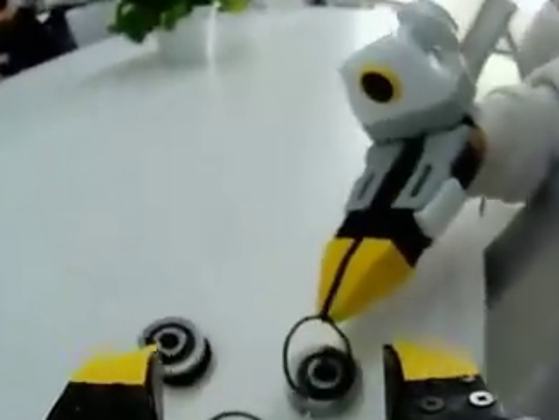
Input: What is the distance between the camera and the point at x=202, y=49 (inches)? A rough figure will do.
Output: ~30in
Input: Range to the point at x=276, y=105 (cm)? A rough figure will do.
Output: ~53cm
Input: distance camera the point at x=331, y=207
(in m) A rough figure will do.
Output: ~0.33m
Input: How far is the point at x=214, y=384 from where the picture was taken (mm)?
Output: ~197mm
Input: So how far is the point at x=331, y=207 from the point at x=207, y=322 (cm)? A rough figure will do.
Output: ~16cm
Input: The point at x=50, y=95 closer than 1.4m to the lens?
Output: yes
